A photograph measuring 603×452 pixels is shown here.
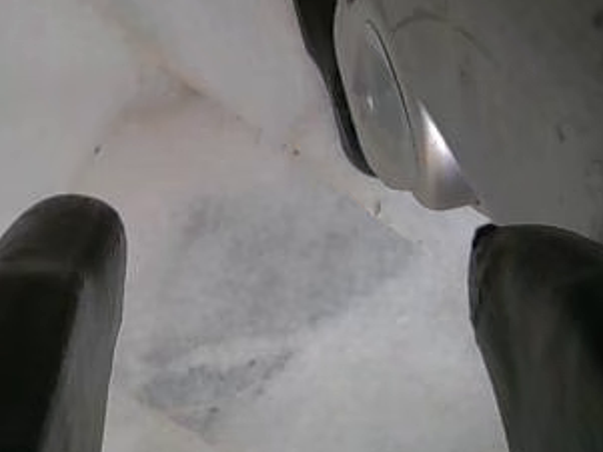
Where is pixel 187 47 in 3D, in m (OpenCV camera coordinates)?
(-0.086, -0.135, 0.603)

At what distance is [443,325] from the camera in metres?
0.686

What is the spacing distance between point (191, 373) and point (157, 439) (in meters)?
0.071

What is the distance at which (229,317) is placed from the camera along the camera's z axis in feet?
2.219

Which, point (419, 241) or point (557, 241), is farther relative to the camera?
point (419, 241)

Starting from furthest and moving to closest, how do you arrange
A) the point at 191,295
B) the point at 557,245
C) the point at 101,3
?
1. the point at 191,295
2. the point at 101,3
3. the point at 557,245

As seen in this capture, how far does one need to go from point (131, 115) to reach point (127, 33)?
0.063 m

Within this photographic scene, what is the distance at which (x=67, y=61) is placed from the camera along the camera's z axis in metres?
0.603

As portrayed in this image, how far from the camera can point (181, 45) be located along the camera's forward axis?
60.2cm

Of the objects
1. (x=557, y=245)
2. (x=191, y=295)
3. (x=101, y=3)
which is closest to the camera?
(x=557, y=245)

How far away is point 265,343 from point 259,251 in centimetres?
8.1

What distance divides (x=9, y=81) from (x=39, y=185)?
86 mm

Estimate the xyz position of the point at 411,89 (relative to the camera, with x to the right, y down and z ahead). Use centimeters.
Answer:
(2.8, -3.5, 21.2)

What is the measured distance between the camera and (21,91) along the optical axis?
0.611 metres

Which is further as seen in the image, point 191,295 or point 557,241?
point 191,295

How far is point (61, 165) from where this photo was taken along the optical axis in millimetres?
631

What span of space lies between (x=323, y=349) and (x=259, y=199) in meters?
0.140

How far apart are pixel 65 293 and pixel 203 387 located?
64.1 cm

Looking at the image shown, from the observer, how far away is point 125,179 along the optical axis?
0.636m

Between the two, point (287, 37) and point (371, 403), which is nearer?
point (287, 37)

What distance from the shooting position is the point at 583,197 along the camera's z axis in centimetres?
10.7

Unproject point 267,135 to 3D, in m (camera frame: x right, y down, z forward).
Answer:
(-0.027, -0.070, 0.627)

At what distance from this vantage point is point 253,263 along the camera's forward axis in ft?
2.171
